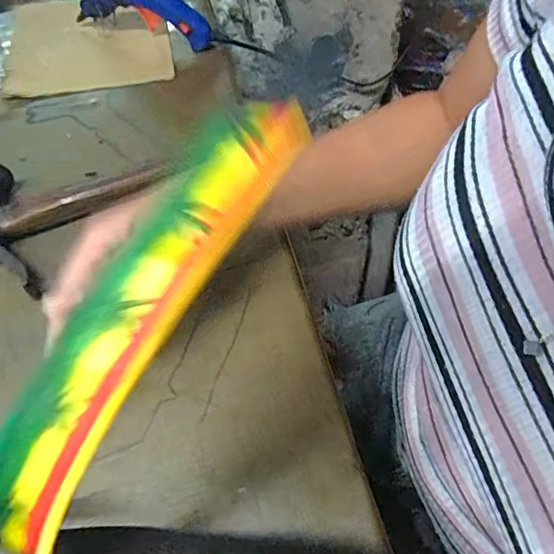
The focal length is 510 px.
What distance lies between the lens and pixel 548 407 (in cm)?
17.5

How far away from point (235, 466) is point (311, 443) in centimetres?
4.6

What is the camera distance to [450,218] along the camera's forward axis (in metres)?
0.22

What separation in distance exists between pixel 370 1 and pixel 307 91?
4.93 inches

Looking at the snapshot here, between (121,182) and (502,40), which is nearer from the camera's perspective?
(502,40)

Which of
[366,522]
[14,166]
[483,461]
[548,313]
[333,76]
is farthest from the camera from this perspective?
[333,76]

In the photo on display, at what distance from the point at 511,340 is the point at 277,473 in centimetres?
16.4

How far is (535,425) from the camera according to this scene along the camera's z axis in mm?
177

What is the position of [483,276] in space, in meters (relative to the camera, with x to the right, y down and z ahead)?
(0.085, 0.000, 0.203)

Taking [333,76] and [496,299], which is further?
[333,76]

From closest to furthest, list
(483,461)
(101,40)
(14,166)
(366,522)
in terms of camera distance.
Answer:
(483,461)
(366,522)
(14,166)
(101,40)

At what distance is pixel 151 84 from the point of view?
49.6 cm

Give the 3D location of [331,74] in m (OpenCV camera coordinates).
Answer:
(0.067, -0.246, 0.610)

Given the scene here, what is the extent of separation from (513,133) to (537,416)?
0.370 feet

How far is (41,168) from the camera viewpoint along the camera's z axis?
0.44 metres

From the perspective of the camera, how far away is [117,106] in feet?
1.58

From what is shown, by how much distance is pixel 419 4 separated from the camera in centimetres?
79.3

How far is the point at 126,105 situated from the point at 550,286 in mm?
417

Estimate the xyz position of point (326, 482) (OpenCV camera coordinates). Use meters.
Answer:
(0.029, 0.117, 0.290)

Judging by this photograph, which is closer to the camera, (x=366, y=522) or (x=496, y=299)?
(x=496, y=299)

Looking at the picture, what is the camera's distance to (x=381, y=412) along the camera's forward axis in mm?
461

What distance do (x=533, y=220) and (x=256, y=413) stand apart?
0.20 metres

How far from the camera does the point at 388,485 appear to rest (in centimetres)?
42.5
